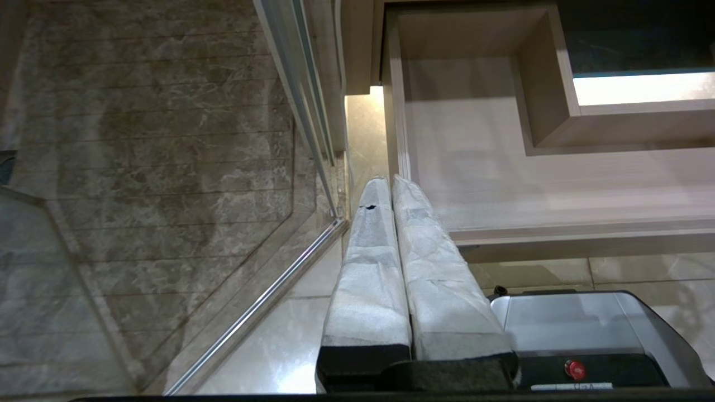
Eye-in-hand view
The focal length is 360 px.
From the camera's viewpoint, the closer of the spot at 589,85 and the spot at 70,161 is the spot at 589,85.
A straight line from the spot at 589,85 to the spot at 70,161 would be 71.6 cm long.
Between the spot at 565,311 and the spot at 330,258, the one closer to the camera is the spot at 565,311.
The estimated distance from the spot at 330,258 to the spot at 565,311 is 29.3 cm.
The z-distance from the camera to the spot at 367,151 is 56.3 cm.
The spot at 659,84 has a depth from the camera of 42.7 cm.
